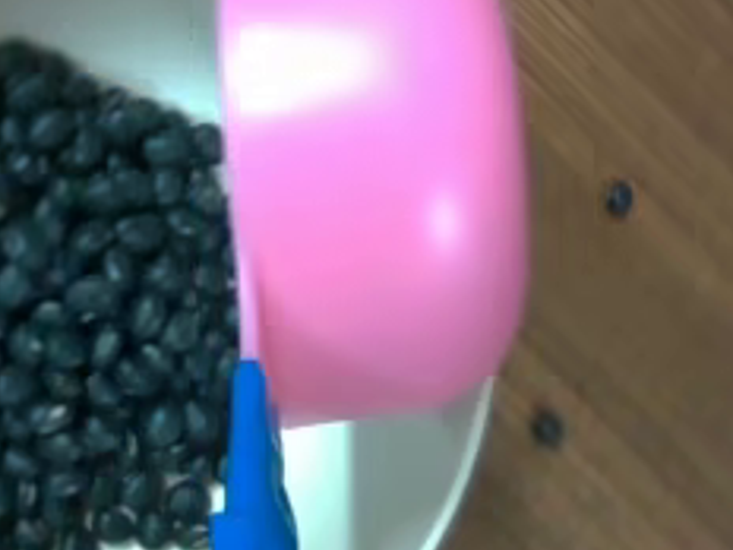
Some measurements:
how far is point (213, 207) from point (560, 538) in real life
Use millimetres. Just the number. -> 145
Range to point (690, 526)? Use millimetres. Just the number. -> 313
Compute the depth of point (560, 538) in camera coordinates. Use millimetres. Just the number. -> 300
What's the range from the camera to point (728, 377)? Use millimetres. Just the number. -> 326
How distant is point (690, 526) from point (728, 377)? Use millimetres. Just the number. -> 48
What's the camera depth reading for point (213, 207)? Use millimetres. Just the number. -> 236
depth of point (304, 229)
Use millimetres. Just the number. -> 121
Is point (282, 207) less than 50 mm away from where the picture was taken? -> no
